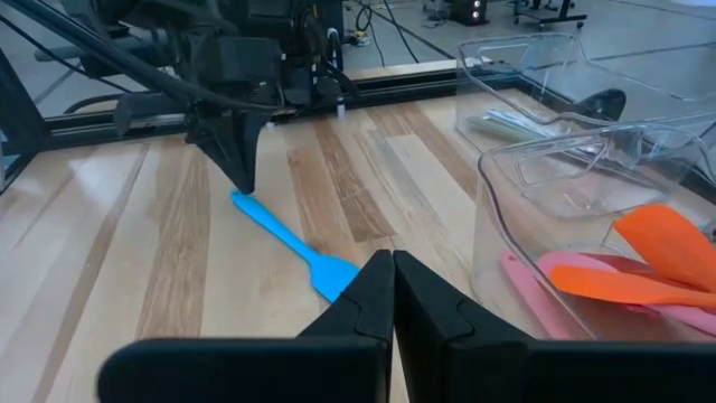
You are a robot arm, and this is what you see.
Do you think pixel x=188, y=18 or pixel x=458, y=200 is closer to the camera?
Pixel x=188, y=18 sits closer.
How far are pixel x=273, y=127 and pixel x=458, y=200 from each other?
Estimated: 29.3 centimeters.
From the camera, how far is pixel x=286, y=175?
42.8 centimeters from the camera.
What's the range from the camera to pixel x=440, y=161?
About 44.1 centimeters from the camera.
